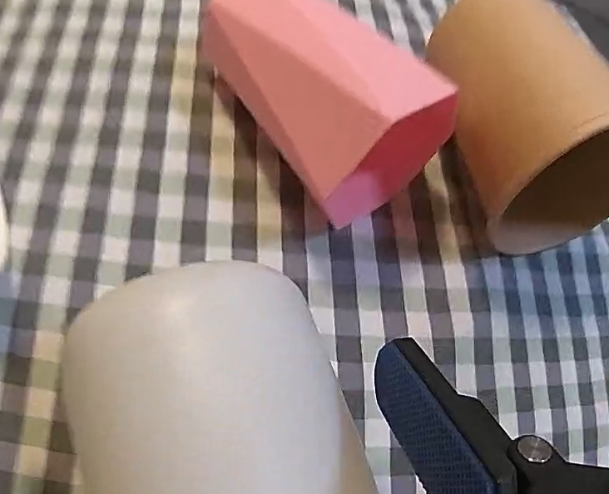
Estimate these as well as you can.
Farther one, the brown cup seen at x=547, y=120 or the checked table seen at x=106, y=61?
The checked table
Is the pink faceted cup seen at x=323, y=95 or the plain white cup seen at x=231, y=469 the nearer one?
The plain white cup
Check the photo: how much farther is the spot at pixel x=51, y=491 than the spot at pixel x=299, y=410?
28 millimeters
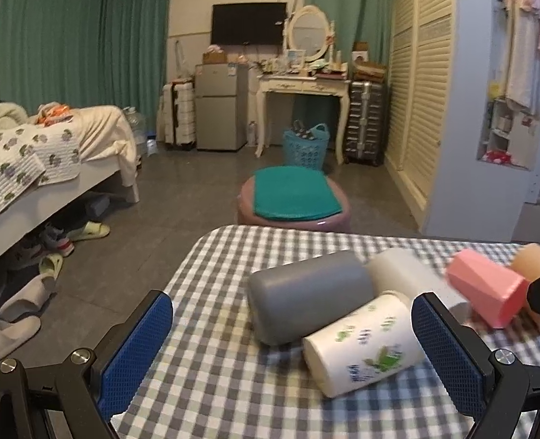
Farther one, the spot at pixel x=144, y=82 or the pink faceted cup seen at x=487, y=288?
The spot at pixel x=144, y=82
Is the plain white cup seen at x=403, y=273 or the wardrobe seen at x=422, y=73 the nearer one?
The plain white cup
Check the photo: how much farther is the spot at pixel x=147, y=79 than the spot at pixel x=411, y=29?
1247 millimeters
